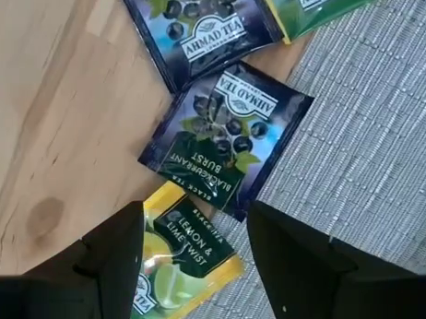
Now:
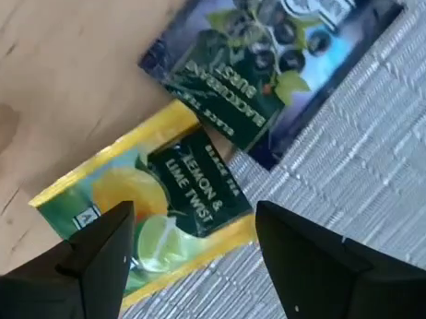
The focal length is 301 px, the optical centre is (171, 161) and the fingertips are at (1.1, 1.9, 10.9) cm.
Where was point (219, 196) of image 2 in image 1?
[208, 245]
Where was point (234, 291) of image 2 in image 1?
[235, 318]
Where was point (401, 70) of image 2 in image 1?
[325, 137]
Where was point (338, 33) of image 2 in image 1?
[271, 122]
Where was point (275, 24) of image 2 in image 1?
[226, 122]
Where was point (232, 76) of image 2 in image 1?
[203, 160]
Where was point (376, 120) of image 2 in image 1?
[316, 174]
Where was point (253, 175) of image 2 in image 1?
[232, 226]
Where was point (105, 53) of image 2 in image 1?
[116, 156]
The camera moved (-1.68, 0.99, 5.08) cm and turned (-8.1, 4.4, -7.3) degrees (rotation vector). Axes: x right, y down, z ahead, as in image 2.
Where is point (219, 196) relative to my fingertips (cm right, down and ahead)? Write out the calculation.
Match in image 1: (208, 245)
Lens distortion: small
Corrected for the turn = (208, 245) rotated by (8.1, -4.4, 7.3) degrees = (176, 203)
Shift in x = 176 − 219 = -43 px
Pixels from centre = 176 − 171 = 5 px
Depth = (focal length × move right − pixels from centre × move ahead) ÷ shift = (301 × (-1.68) − 5 × 5.08) ÷ (-43) = (-505.68 − 25.4) ÷ (-43) = -531.08 ÷ (-43) = 12.4 cm
Right of the camera = (x − centre x) × depth ÷ focal length = (219 − 171) × 12.4 ÷ 301 = 2.0 cm
Down from the camera = (y − centre y) × depth ÷ focal length = (196 − 161) × 12.4 ÷ 301 = 1.4 cm
From the fingertips = (right, down, depth) − fingertips = (2.0, 1.4, 12.4) − (1.1, 1.9, 10.9) = (0.9, -0.5, 1.5) cm
Between the fingers? maybe
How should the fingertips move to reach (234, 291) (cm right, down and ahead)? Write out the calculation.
Match in image 1: (235, 318)
Lens distortion: small
Corrected for the turn = (235, 318) rotated by (8.1, -4.4, 7.3) degrees = (192, 271)
Shift in x = 192 − 234 = -42 px
Pixels from centre = 192 − 171 = 21 px
Depth = (focal length × move right − pixels from centre × move ahead) ÷ shift = (301 × (-1.68) − 21 × 5.08) ÷ (-42) = (-505.68 − 106.68) ÷ (-42) = -612.36 ÷ (-42) = 14.6 cm
Right of the camera = (x − centre x) × depth ÷ focal length = (234 − 171) × 14.6 ÷ 301 = 3.1 cm
Down from the camera = (y − centre y) × depth ÷ focal length = (291 − 161) × 14.6 ÷ 301 = 6.3 cm
From the fingertips = (right, down, depth) − fingertips = (3.1, 6.3, 14.6) − (1.1, 1.9, 10.9) = (2.0, 4.4, 3.7) cm
Between the fingers? no
